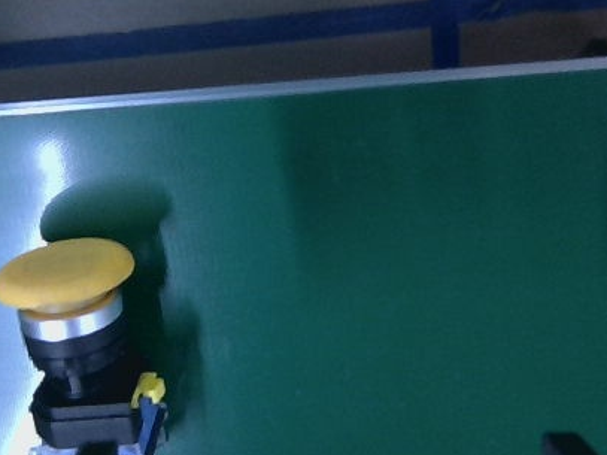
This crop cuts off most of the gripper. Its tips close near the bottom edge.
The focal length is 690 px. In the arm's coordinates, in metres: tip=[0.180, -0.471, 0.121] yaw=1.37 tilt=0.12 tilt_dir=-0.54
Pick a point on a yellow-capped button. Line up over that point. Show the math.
Yellow-capped button: at (64, 276)
Where the gripper would land: (320, 344)
Offset right in the picture ≈ -0.070 m
Offset up in the picture ≈ 0.032 m
Picture right, in the arm's axes = (cos(yaw), sin(yaw)) = (cos(1.37), sin(1.37)) = (0.199, 0.980)
Picture up, in the arm's axes = (-sin(yaw), cos(yaw)) = (-0.980, 0.199)
Move = offset right × picture right + offset up × picture up = -0.070 × (0.199, 0.980) + 0.032 × (-0.980, 0.199) = (-0.045, -0.062) m
Target = tip + move = (0.180, -0.471) + (-0.045, -0.062) = (0.135, -0.533) m
Distance to move = √((-0.045)² + (-0.062)²) = 0.077 m
Lined up before moving (within 0.02 m)? 0.077 ≥ 0.02, so no
